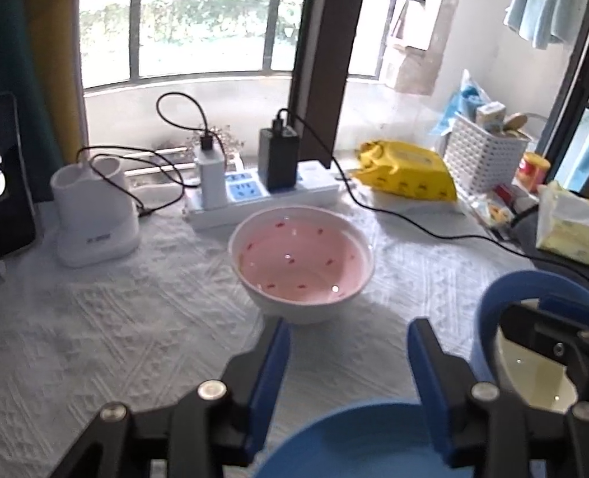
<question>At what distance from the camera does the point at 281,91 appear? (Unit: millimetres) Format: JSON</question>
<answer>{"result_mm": 680}</answer>
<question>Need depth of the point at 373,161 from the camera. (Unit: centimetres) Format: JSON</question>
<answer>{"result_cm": 40.5}</answer>
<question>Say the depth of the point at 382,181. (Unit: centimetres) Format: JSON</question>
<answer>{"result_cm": 40.4}</answer>
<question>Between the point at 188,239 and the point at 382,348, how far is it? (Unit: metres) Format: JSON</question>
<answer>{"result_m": 0.227}</answer>
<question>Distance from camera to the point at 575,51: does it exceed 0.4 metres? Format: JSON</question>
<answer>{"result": true}</answer>
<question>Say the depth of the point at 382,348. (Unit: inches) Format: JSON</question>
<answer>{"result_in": 10.9}</answer>
